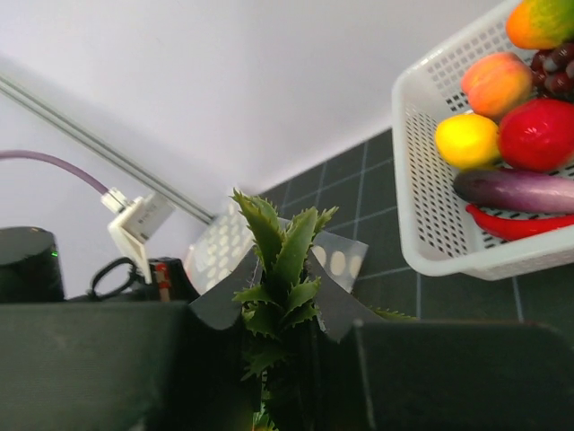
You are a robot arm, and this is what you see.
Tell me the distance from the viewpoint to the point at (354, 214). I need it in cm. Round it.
58 cm
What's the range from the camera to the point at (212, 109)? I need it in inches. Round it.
29 in
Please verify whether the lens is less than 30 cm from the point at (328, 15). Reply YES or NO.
NO
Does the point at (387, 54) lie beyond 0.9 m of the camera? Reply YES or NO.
NO
